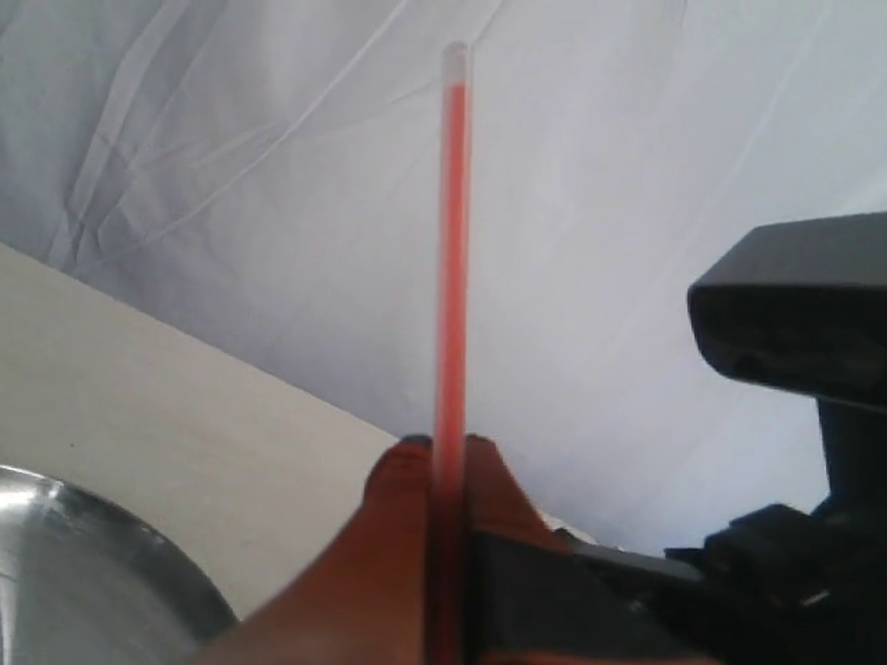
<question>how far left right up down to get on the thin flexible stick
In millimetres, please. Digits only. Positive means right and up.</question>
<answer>[-1, 10]</answer>
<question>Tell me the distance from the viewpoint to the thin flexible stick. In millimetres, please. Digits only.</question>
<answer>104</answer>
